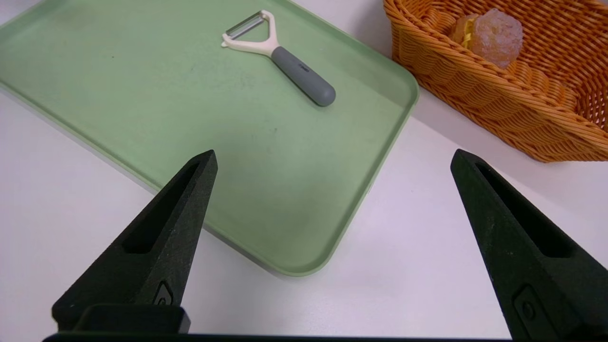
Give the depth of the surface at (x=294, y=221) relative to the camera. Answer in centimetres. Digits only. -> 27.9
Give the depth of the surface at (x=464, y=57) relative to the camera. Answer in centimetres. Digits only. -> 27.5
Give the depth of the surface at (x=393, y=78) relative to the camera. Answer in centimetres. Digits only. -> 36.1
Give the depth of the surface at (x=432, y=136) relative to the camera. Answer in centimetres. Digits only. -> 34.3
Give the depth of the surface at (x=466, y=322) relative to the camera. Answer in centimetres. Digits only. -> 27.1
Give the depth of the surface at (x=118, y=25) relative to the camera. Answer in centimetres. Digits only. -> 33.0
